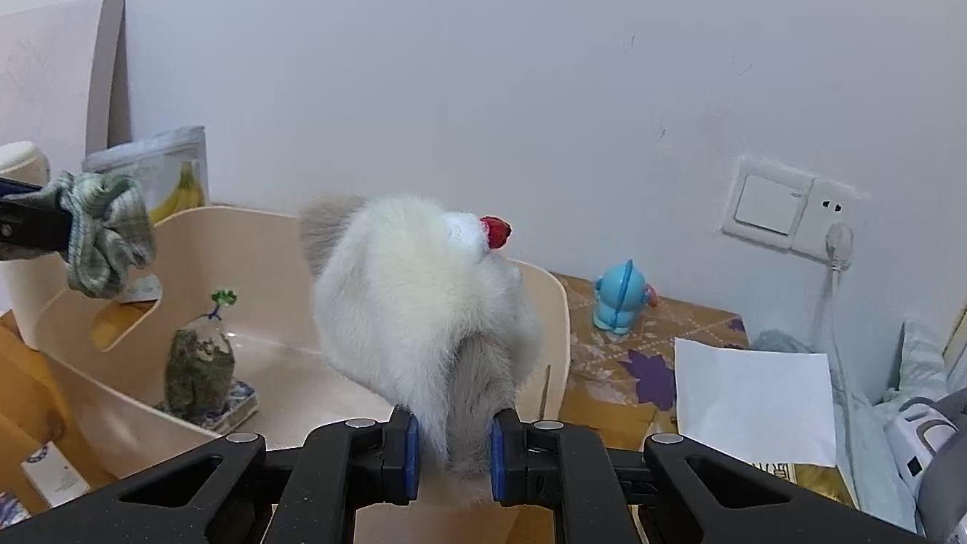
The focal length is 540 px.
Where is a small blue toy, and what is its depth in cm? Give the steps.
Location: (622, 294)
Edge pixels: (595, 282), (642, 311)
Size in the image = √((642 − 595)² + (311 − 282)²) = 55 px
Actual size ≈ 5.4 cm
Distance = focal length × actual size / size in the image = 540 × 5.4 / 55 = 53.0 cm
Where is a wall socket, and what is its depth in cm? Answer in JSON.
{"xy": [827, 219], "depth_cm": 49.4}
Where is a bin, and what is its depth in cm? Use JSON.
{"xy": [75, 340], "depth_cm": 28.3}
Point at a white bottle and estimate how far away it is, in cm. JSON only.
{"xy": [17, 158], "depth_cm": 31.5}
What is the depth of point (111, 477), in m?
0.296
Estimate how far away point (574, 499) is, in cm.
7.3
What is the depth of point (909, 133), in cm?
42.4
